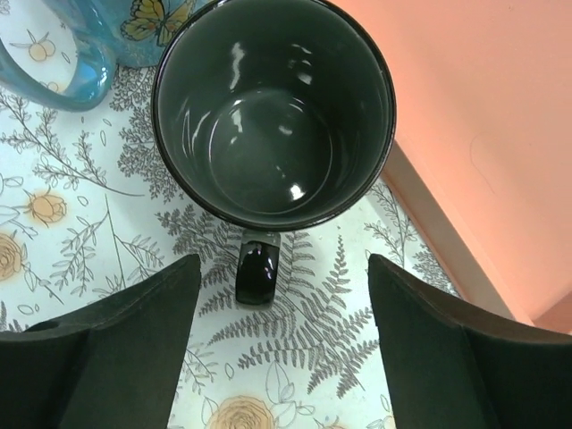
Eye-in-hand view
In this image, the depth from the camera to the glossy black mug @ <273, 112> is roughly 8 inches.
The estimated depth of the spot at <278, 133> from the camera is 8 inches.
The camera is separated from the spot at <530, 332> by 3 inches.
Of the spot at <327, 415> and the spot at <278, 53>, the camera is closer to the spot at <278, 53>.
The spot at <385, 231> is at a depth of 9 inches.
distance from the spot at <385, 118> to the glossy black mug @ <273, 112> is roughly 3 inches
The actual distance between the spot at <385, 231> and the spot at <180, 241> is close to 5 inches.
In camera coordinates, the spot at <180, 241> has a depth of 8 inches.
